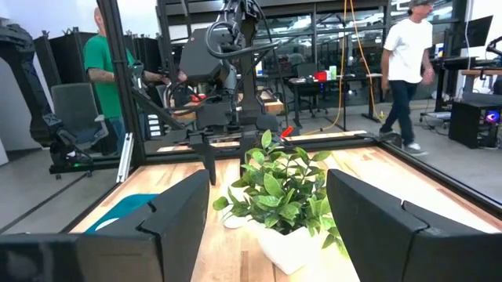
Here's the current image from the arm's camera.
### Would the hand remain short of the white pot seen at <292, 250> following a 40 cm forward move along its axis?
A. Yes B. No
B

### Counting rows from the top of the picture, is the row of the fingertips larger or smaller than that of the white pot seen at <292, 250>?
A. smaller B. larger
A

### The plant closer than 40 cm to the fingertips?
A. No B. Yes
B

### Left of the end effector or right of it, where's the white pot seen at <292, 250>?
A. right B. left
A

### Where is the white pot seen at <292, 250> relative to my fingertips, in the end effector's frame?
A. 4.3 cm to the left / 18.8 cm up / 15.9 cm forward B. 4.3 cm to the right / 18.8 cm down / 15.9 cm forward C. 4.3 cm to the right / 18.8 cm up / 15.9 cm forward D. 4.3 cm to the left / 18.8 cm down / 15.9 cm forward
B

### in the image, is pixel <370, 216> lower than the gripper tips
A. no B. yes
B

